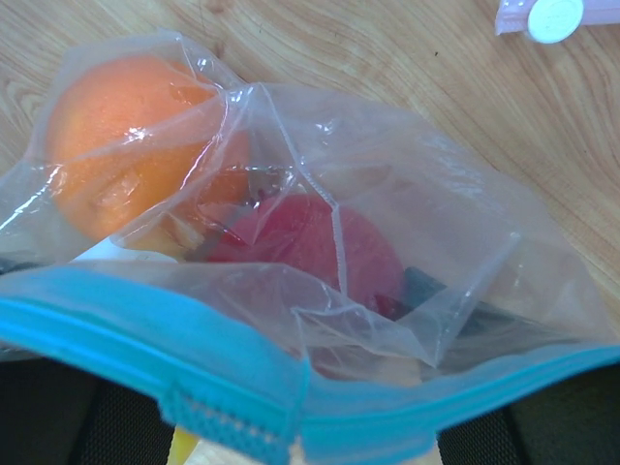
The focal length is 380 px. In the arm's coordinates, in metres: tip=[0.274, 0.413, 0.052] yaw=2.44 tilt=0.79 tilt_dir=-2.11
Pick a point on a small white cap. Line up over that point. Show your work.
Small white cap: pixel (554, 17)
Going straight down, the gripper lands at: (303, 282)
Gap right in the image ≈ 0.084 m
Gap up in the image ≈ 0.091 m
Image right, in the arm's axes = (cos(yaw), sin(yaw)) = (cos(2.44), sin(2.44)) = (-0.764, 0.645)
Image up, in the arm's axes = (-sin(yaw), cos(yaw)) = (-0.645, -0.764)
Move = gap right × image right + gap up × image up = 0.084 × (-0.764, 0.645) + 0.091 × (-0.645, -0.764) = (-0.123, -0.015) m
New position = tip + move = (0.274, 0.413) + (-0.123, -0.015) = (0.151, 0.398) m
Distance to move = √((-0.123)² + (-0.015)²) = 0.124 m
Lined up before the move (within 0.02 m)? 0.124 ≥ 0.02, so no
